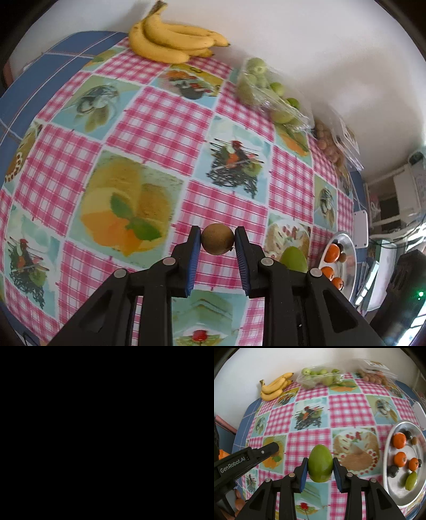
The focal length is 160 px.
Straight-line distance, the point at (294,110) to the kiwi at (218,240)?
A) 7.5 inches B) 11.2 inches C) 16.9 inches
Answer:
B
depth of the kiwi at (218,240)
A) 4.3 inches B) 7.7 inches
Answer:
A
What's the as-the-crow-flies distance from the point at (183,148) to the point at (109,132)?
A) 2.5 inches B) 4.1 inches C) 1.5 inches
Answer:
B
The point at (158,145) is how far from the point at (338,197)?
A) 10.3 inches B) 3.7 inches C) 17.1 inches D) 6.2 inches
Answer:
C
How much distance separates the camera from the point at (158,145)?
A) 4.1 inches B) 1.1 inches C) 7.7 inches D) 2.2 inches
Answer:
C
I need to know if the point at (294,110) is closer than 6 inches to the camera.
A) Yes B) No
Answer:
B
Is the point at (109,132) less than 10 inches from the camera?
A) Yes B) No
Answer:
A
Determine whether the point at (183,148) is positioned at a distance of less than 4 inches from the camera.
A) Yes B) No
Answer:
B
